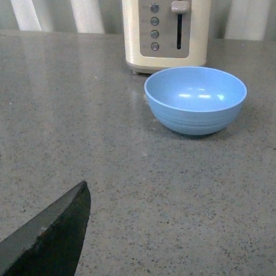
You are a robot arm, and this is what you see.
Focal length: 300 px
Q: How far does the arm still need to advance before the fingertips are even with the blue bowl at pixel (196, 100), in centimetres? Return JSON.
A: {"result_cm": 33.5}
